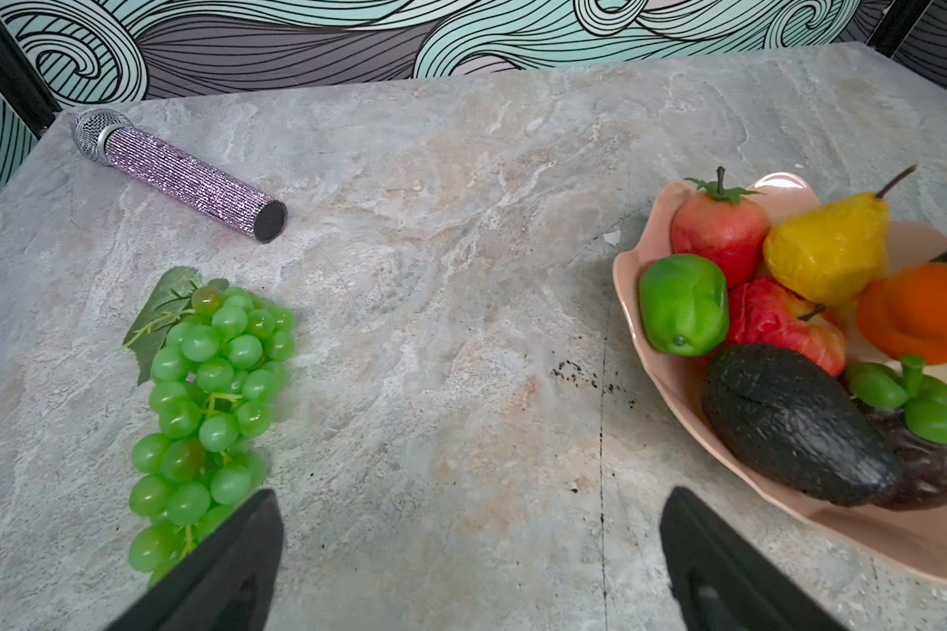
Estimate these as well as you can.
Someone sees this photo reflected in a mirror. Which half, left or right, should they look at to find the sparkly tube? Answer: right
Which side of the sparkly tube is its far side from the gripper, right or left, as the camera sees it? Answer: left
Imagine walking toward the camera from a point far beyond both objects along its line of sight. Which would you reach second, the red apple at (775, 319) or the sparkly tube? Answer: the red apple
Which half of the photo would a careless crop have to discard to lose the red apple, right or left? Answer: right
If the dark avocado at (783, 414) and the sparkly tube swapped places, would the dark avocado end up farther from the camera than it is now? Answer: yes
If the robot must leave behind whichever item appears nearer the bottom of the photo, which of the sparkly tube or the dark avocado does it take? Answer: the sparkly tube
